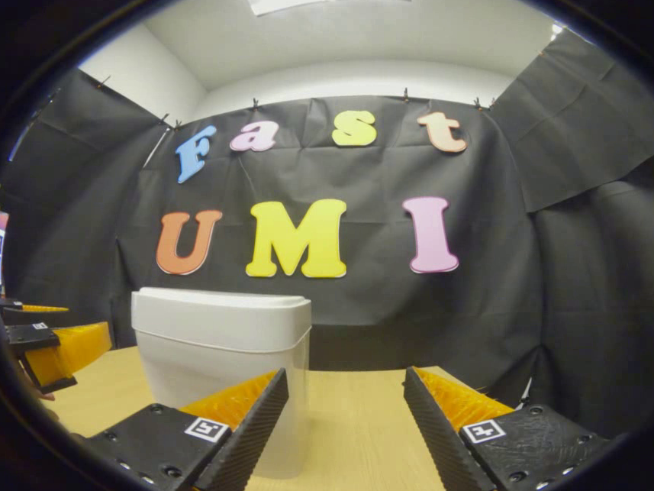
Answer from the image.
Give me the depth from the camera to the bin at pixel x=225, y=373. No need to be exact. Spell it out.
Twenty centimetres

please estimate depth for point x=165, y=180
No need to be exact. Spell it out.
One hundred centimetres

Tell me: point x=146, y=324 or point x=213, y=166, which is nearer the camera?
Point x=146, y=324

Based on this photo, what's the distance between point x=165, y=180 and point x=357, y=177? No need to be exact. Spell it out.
Ninety-five centimetres

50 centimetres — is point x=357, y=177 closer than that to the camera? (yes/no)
No

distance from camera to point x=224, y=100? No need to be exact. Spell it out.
One hundred thirty-seven centimetres

